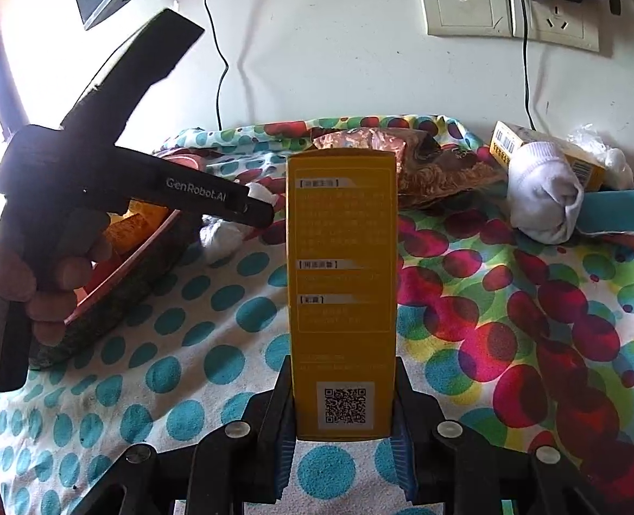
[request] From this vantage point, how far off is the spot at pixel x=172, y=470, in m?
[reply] approximately 0.07 m
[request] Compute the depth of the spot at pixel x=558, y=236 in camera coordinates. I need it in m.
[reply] approximately 0.17 m
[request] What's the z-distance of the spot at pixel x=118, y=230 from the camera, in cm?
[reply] approximately 28 cm
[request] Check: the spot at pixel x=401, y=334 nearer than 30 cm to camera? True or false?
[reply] true
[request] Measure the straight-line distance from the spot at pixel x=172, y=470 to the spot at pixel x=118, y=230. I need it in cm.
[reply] approximately 27 cm
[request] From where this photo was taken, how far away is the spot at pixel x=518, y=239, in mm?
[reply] approximately 187 mm
